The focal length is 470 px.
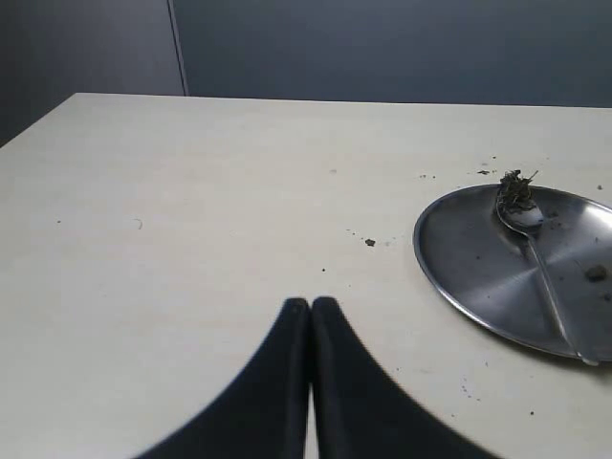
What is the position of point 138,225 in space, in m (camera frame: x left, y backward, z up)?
(0.154, -0.437, -0.016)

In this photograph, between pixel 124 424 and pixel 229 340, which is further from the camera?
pixel 229 340

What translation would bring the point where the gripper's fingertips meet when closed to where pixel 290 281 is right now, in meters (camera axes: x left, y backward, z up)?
(0.013, -0.254, -0.026)

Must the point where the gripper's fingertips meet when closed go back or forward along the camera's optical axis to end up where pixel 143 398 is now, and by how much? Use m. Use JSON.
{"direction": "forward", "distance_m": 0.172}

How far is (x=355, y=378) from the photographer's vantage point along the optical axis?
0.080m

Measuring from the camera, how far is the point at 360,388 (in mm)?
76

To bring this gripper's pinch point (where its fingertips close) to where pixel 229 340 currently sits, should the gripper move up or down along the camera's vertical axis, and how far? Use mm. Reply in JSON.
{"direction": "down", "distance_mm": 60}

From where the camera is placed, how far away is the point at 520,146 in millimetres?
555

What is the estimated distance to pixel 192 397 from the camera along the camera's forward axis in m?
0.292

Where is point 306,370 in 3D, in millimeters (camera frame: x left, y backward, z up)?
(0, -88, -30)

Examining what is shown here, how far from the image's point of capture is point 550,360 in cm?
31.0

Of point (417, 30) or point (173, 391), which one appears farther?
point (417, 30)

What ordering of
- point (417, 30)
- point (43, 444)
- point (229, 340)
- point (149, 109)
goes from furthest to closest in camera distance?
1. point (417, 30)
2. point (149, 109)
3. point (229, 340)
4. point (43, 444)

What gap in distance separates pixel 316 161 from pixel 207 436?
47.9cm

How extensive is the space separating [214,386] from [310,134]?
0.364 m

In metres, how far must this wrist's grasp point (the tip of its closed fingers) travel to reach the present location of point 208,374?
0.209

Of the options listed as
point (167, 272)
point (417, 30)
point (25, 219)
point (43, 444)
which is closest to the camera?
point (43, 444)

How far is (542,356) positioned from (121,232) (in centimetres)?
35.0

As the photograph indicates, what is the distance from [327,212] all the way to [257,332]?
0.506 feet

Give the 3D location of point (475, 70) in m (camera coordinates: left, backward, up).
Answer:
(-0.319, -0.882, 0.257)

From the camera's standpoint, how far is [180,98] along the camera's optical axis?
2.263 ft

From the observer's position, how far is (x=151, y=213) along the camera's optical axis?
17.75 inches

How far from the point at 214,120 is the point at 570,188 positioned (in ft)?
1.395

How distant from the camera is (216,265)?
390 millimetres

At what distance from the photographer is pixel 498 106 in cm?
65.0

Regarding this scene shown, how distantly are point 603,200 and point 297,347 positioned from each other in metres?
0.475

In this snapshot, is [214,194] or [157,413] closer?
[157,413]
